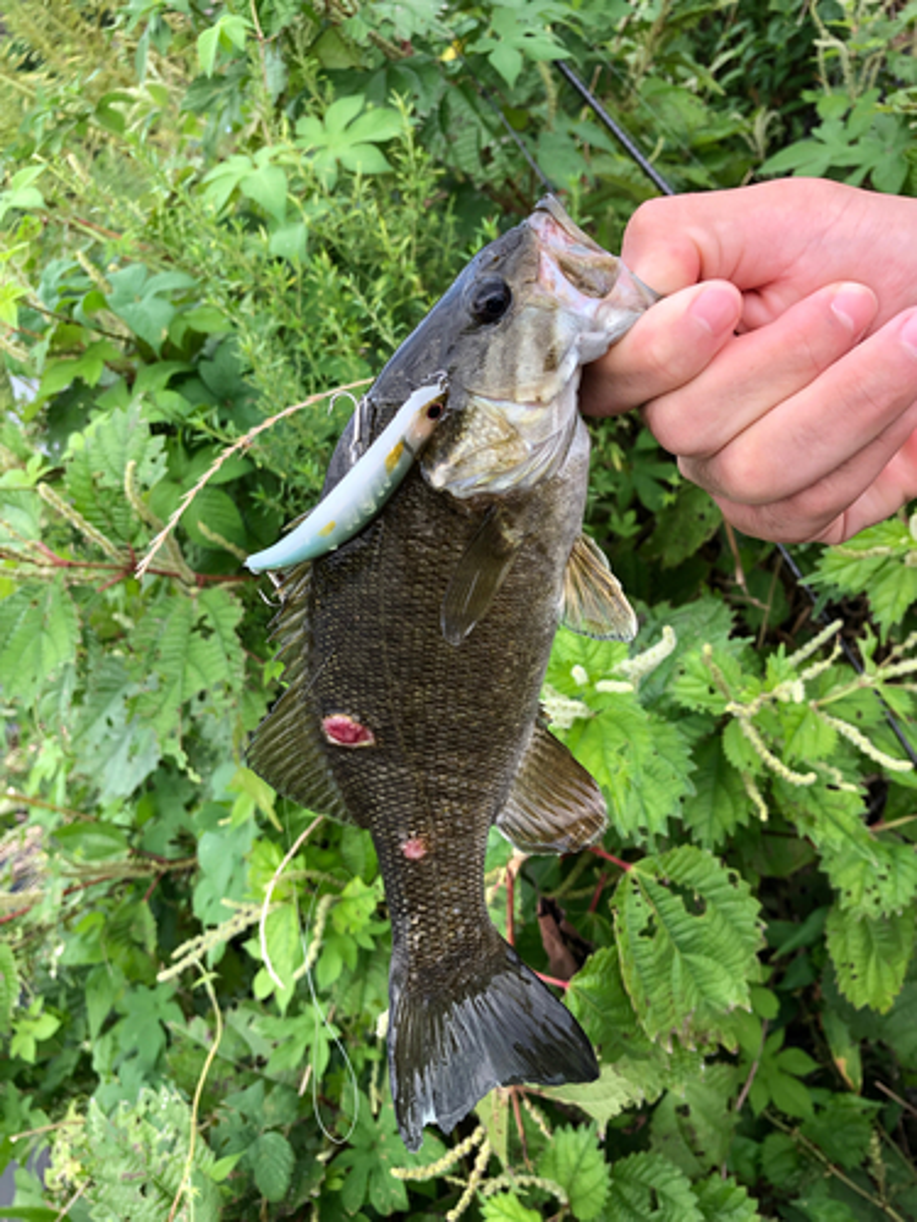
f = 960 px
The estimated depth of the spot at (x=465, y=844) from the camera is 12 inches.
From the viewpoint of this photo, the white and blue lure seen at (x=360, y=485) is 9 inches away.
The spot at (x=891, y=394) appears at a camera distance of 11 inches.
